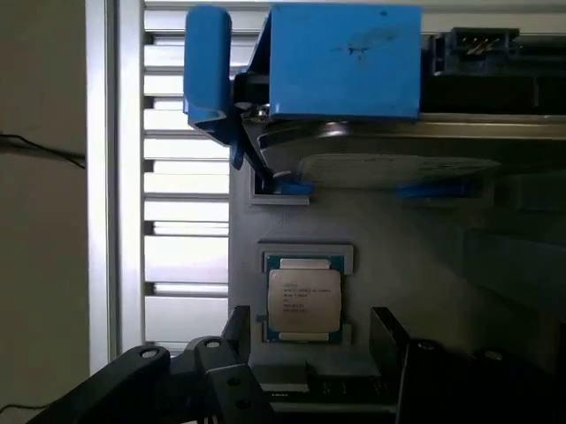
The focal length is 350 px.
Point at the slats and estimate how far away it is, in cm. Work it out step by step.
Location: (181, 266)
Endpoints: (145, 259), (227, 259)
Span in pixels = 227 − 145 = 82 px
True span ≈ 5.3 cm
Distance from the camera = focal length × true span / span in pixels = 350 × 5.3 / 82 = 22.6 cm
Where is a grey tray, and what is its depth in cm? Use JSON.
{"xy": [416, 257], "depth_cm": 21.0}
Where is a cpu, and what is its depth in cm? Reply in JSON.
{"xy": [304, 300], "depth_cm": 19.7}
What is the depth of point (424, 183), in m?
0.17
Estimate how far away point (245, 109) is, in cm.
6.6
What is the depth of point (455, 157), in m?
0.09
